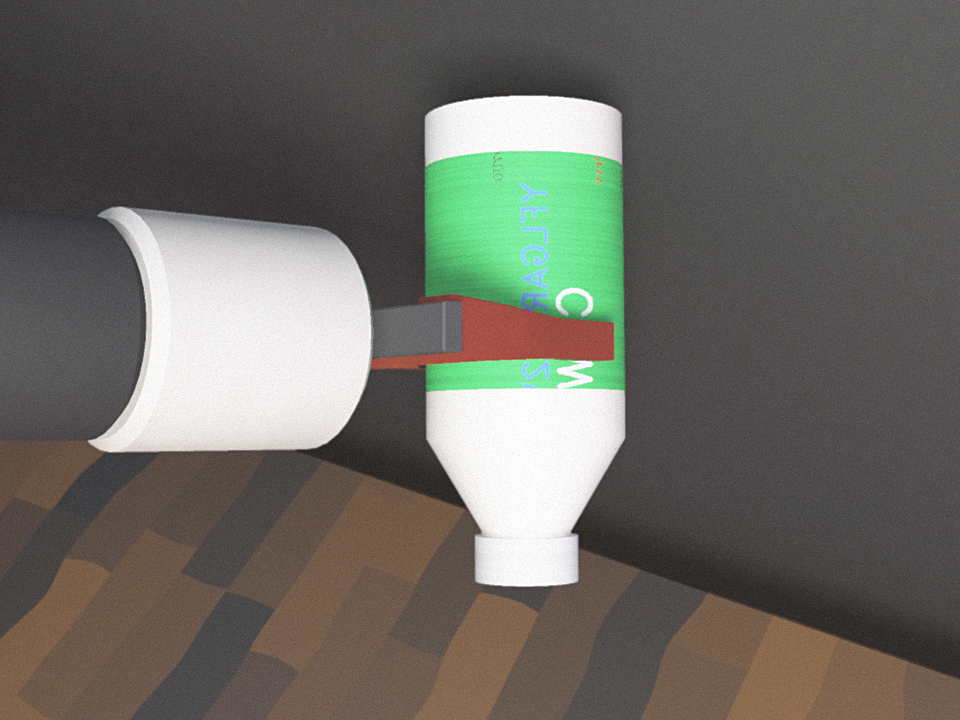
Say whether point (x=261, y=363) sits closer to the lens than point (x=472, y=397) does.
Yes.

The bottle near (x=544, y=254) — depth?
39.8 centimeters.

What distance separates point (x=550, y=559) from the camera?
40.9 centimeters.

